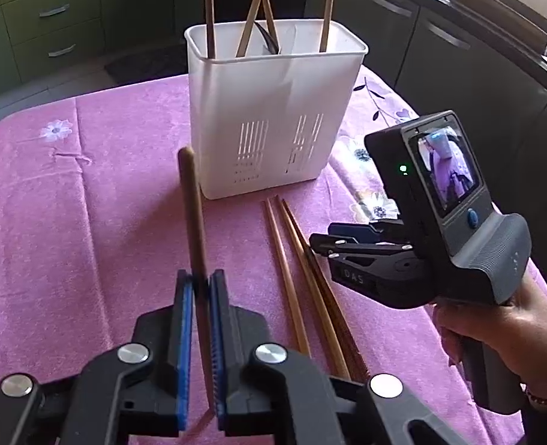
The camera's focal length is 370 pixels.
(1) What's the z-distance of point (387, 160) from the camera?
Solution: 8.2 inches.
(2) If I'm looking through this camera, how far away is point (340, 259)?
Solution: About 10.3 inches from the camera.
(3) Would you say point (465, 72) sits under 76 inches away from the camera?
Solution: yes
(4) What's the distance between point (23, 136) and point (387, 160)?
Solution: Roughly 16.6 inches in a straight line.
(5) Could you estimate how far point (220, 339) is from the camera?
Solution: Estimated at 3.5 inches.
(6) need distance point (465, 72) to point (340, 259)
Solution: Somewhere around 32.2 inches.
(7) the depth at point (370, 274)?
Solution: It's about 9.1 inches away.
